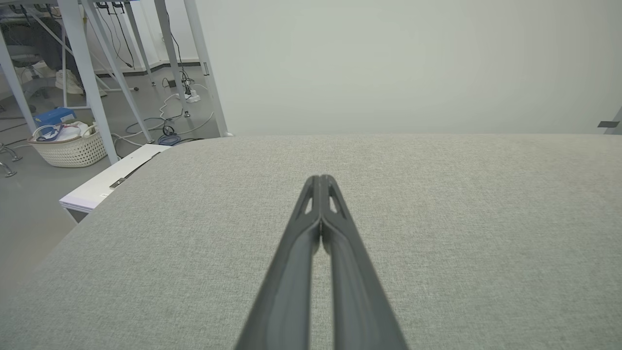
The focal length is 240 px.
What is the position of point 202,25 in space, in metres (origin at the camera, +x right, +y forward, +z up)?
(-0.274, 0.587, 0.355)

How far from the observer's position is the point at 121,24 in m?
2.052

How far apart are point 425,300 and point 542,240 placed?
0.151 m

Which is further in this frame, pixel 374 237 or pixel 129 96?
pixel 129 96

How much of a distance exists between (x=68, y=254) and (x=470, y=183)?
51.2cm

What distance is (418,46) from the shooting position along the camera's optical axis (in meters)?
0.576

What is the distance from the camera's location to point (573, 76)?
58.3cm

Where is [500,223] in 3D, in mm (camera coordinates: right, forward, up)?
(210, 256, -64)

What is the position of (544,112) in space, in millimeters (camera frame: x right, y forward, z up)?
(661, 643, 152)

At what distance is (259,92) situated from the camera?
26.61 inches

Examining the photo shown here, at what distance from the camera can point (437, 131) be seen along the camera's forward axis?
0.700m

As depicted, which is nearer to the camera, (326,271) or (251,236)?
(326,271)

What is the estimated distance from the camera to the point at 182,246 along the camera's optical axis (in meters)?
0.258

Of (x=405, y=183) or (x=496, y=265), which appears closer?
(x=496, y=265)

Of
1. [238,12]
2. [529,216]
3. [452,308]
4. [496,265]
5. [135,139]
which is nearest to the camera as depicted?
[452,308]

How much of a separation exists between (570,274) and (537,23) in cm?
61.4

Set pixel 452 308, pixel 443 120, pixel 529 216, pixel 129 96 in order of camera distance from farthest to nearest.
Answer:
pixel 129 96, pixel 443 120, pixel 529 216, pixel 452 308

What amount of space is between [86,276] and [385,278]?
30.6cm

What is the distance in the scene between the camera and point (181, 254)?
24.9 cm

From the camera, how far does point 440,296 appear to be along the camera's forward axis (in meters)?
0.201

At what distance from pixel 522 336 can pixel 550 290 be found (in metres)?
0.057

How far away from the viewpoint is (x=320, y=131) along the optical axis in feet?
2.398

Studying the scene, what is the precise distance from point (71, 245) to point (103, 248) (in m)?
0.056
